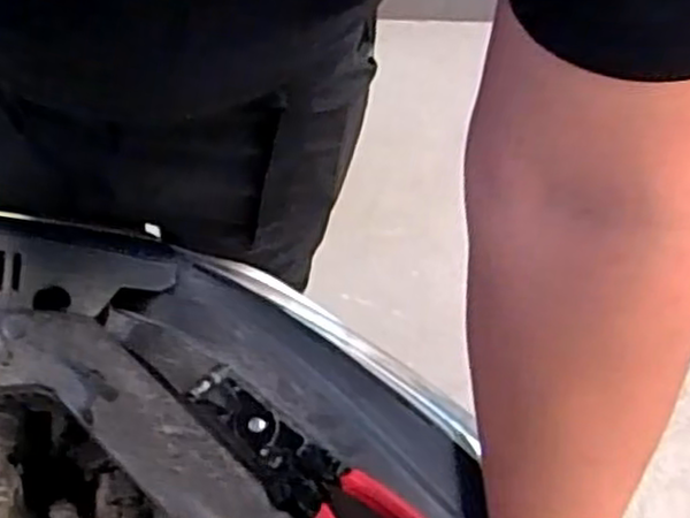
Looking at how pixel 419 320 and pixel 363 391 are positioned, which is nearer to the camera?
pixel 363 391

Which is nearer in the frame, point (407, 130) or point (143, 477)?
point (143, 477)

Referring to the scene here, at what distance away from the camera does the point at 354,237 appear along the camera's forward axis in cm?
178.8

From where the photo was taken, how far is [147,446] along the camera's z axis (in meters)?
0.564

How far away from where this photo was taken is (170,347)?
0.626 m

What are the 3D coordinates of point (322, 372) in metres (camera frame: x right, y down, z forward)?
(-0.018, 0.088, 0.638)

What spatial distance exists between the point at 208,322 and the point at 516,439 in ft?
1.004

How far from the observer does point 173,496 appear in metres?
0.546

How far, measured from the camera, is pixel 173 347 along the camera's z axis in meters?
0.626

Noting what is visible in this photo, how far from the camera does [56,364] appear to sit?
23.09 inches

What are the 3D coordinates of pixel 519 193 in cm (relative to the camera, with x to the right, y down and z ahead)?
(6.8, -2.5, 34.6)

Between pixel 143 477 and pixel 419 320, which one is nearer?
pixel 143 477

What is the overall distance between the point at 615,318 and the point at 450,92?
1.690 meters

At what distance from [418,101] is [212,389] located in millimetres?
1472

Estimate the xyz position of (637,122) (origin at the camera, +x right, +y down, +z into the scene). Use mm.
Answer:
(97, -45, 300)

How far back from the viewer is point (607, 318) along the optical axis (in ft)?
1.145

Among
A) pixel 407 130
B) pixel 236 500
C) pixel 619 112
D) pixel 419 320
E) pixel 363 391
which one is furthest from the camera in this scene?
pixel 407 130

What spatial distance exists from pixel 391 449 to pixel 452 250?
1237 mm

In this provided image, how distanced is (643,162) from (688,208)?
0.087ft

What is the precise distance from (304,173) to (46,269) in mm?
242

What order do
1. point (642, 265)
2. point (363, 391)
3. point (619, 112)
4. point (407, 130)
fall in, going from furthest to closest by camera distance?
point (407, 130)
point (363, 391)
point (642, 265)
point (619, 112)

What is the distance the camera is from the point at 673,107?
297 mm

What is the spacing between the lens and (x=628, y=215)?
32.3 centimetres
